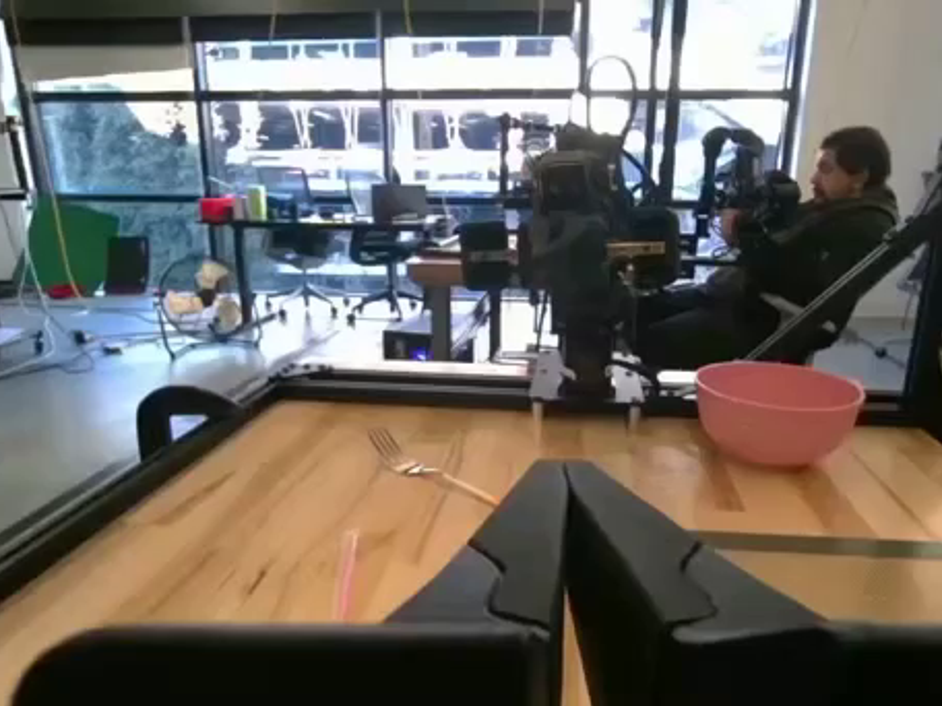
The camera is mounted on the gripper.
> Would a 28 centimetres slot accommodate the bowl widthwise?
Yes
